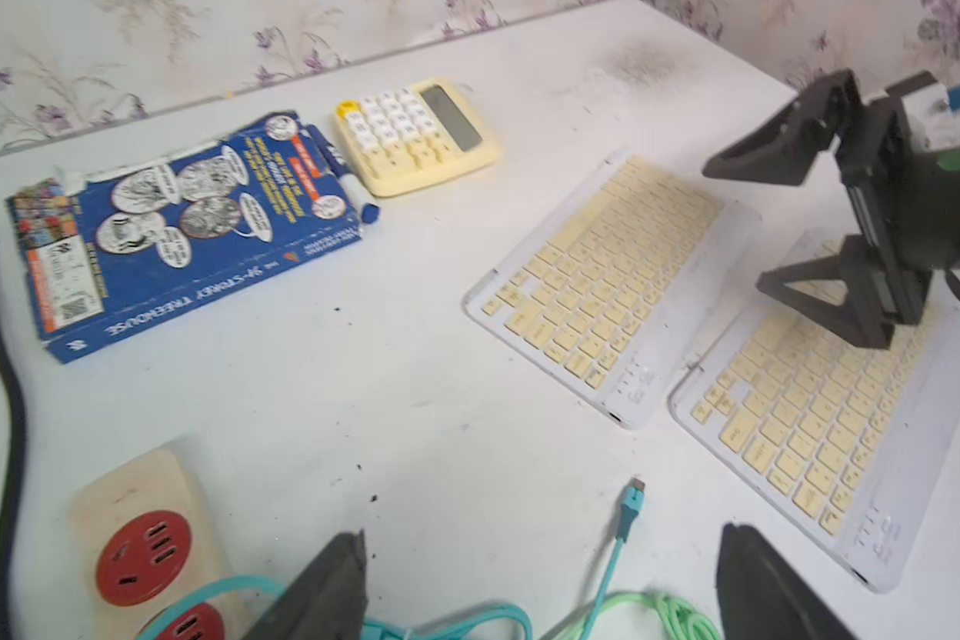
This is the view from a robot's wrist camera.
Suppose the calculator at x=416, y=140 is rotated so it points at the beige power strip. Does it then point left or right in the camera's view?
left
Working up from the photo's lower edge, would the beige power strip be met later than the calculator?
no
If a vertical crop line were drawn between the beige power strip and the calculator, which side, left or right, should you keep to retain the beige power strip?
left
Should the camera swing left or right to carry the blue box at x=139, y=242 away from the centre of the view?
right
Plotting raw top-origin pixel (x, y) centers on a standard y-up chart, which point sits nearer the chart's top, the calculator or the beige power strip?
the beige power strip
